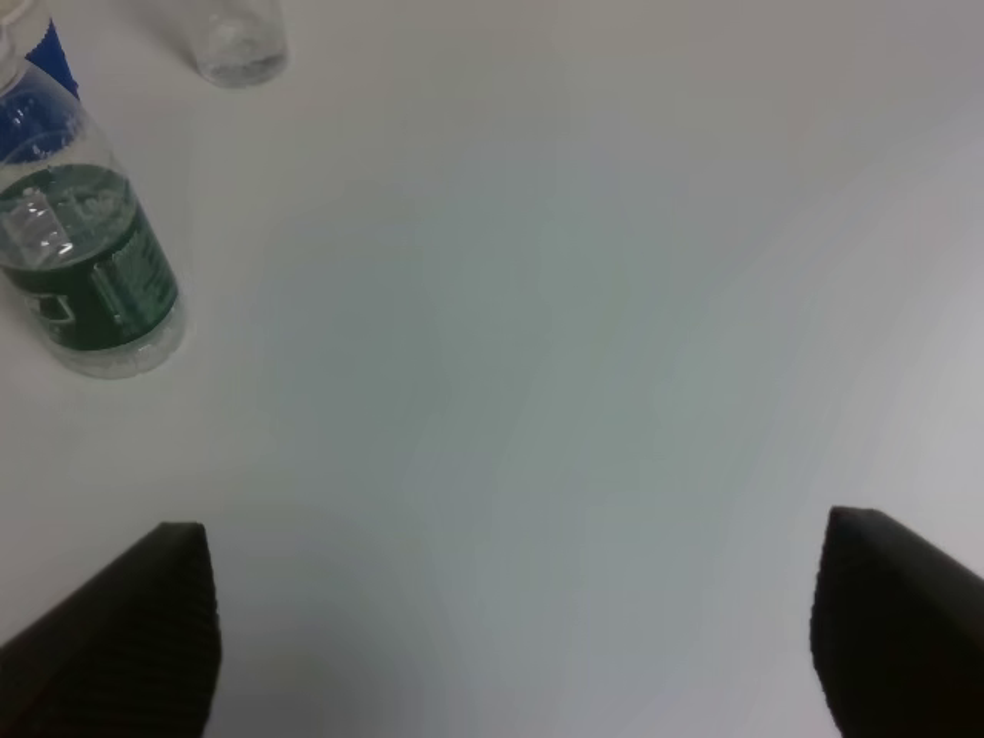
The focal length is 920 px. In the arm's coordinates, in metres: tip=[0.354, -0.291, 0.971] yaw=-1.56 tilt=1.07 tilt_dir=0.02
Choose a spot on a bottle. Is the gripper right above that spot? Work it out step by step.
Bottle: at (91, 277)
Where the gripper would land: below the picture
Error right in the picture ≈ -0.156 m
Error up in the picture ≈ 0.200 m
Picture right, in the arm's axes = (cos(yaw), sin(yaw)) = (cos(-1.56), sin(-1.56)) = (0.011, -1.000)
Picture up, in the arm's axes = (-sin(yaw), cos(yaw)) = (1.000, 0.011)
Move = error right × picture right + error up × picture up = -0.156 × (0.011, -1.000) + 0.200 × (1.000, 0.011) = (0.198, 0.158) m
Target = tip + move = (0.354, -0.291) + (0.198, 0.158) = (0.552, -0.133) m
Distance to move = √(0.198² + 0.158²) = 0.253 m
Lined up (within 0.02 m)? 0.253 ≥ 0.02, so no
